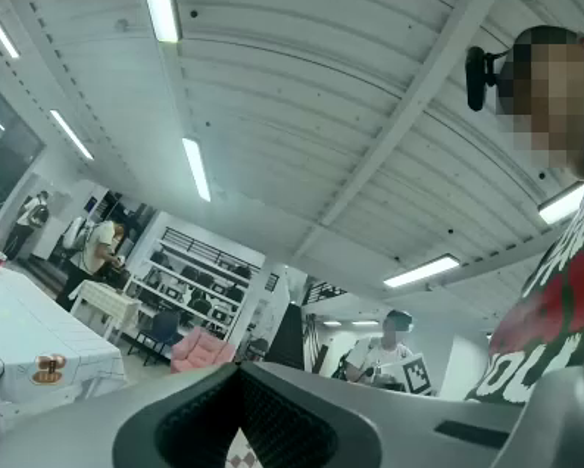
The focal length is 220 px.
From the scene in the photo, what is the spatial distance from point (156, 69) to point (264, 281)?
3.678 meters

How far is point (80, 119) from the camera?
7.975 feet

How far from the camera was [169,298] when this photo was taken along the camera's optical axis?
335.6 centimetres

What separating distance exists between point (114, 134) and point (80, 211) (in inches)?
136.25

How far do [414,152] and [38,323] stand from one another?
2.676 m

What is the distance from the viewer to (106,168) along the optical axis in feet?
13.064

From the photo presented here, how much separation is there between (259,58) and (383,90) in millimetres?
972

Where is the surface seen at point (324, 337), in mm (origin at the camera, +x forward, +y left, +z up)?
(6286, -1054, -3027)

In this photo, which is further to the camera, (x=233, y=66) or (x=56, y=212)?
(x=56, y=212)

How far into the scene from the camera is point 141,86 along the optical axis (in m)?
1.937

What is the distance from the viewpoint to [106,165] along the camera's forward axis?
384.2 centimetres

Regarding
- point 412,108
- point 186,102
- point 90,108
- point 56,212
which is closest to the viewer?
point 412,108

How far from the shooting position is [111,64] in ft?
5.454

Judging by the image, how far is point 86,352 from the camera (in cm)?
49.1

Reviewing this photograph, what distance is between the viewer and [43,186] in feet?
9.307

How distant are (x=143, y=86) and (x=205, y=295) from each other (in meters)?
3.364

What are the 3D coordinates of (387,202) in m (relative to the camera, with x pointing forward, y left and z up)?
(2.550, -1.085, 0.362)

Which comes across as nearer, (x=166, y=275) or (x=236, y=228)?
(x=166, y=275)

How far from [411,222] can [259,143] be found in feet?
6.531

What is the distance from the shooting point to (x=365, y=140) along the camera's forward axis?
6.568 feet

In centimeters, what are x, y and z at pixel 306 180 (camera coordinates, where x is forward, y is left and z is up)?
(269.7, -18.4, 64.0)

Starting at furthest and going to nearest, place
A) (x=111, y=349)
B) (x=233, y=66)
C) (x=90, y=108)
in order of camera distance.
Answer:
1. (x=90, y=108)
2. (x=233, y=66)
3. (x=111, y=349)

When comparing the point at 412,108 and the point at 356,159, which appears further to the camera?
the point at 356,159
